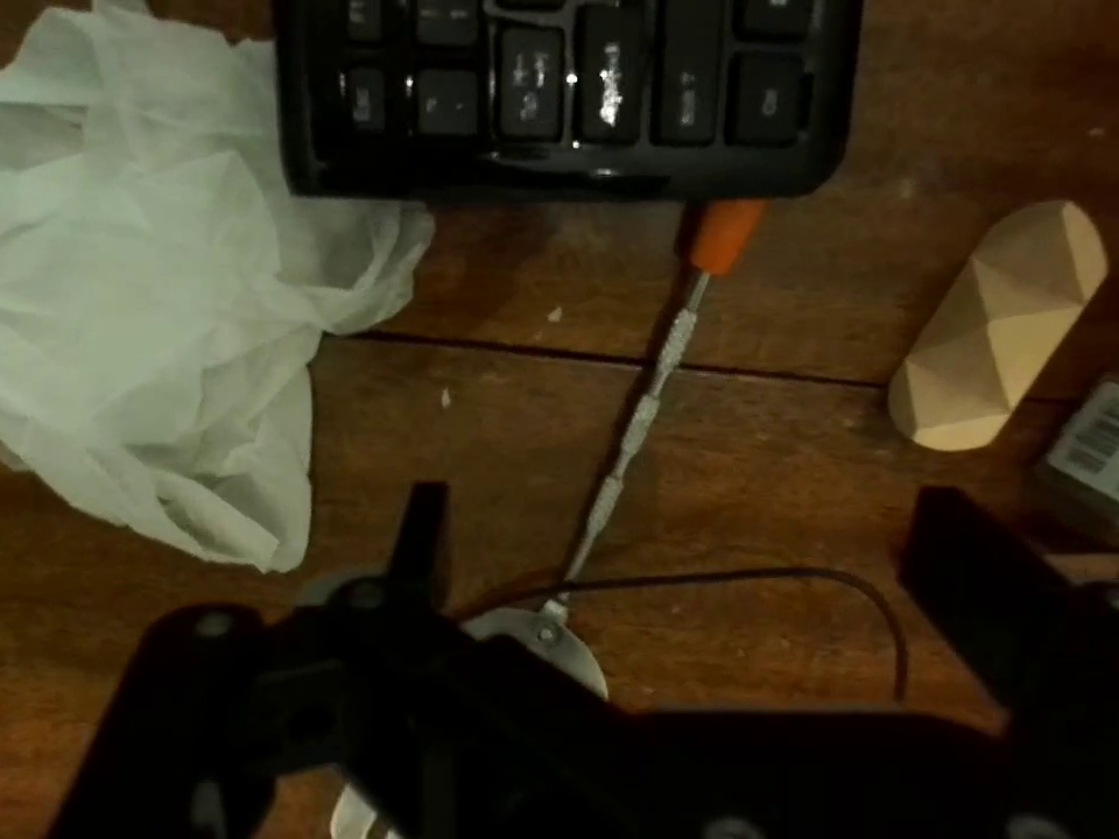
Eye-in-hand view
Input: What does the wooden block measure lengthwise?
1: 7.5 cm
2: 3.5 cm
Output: 1
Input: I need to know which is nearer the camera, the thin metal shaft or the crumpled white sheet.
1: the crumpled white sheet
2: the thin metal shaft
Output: 1
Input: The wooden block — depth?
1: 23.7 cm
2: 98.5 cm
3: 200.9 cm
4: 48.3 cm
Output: 1
